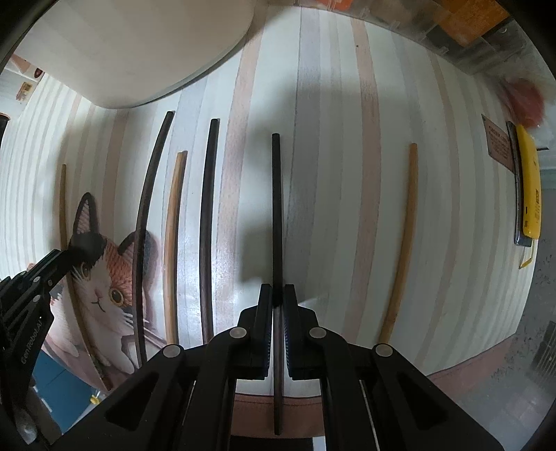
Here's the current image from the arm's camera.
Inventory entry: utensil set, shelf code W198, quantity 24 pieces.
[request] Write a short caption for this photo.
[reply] Gripper over black and brown chopsticks
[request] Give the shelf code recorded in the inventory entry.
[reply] The shelf code is W198.
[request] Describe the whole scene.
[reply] Several thin black and brown sticks that look like chopsticks lie on a pale striped surface, with black gripper fingers reaching in from the bottom. Part of a rounded white object shows at the top, a yellow item is at the right edge, and a rabbit-like picture is on the left.
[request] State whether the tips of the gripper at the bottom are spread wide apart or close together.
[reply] Close together
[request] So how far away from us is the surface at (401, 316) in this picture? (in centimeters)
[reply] 14.0cm.
